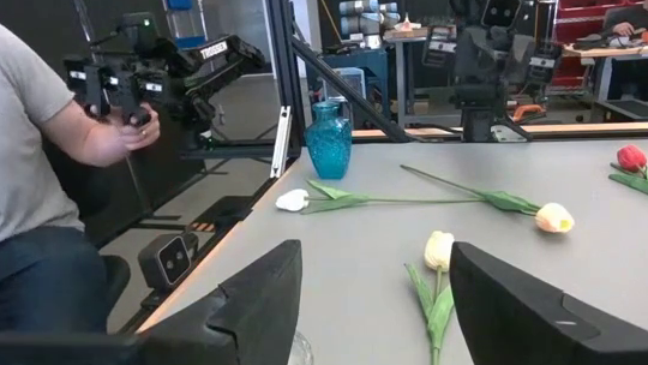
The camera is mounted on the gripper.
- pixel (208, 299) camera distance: 2.7 inches
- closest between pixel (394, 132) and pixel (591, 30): Pixel (394, 132)
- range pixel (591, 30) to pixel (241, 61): 156.6 inches
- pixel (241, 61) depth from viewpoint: 35.1 inches
